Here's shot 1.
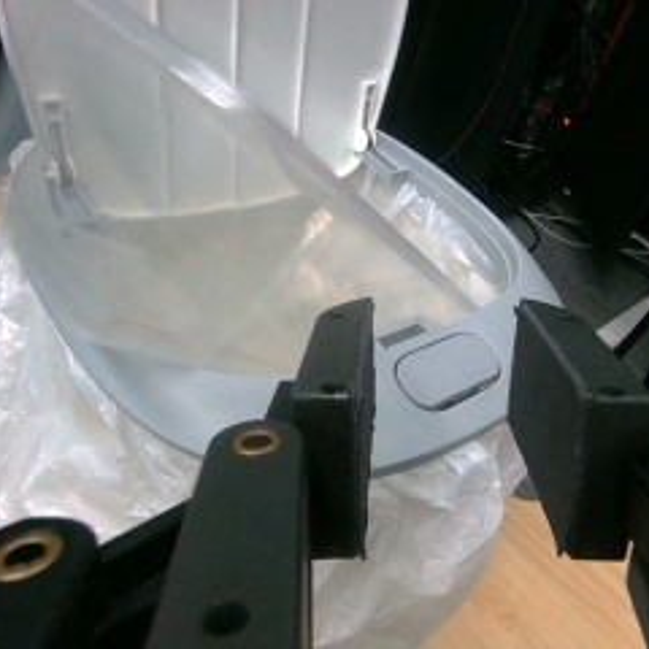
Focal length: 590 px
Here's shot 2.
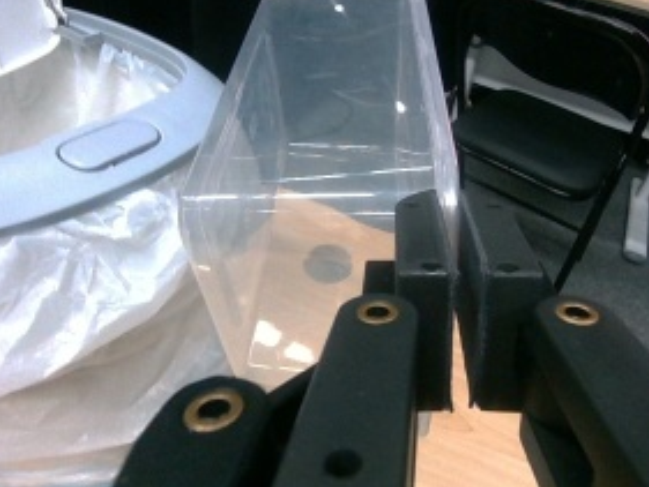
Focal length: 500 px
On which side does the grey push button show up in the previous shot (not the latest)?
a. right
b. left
a. right
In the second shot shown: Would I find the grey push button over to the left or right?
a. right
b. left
b. left
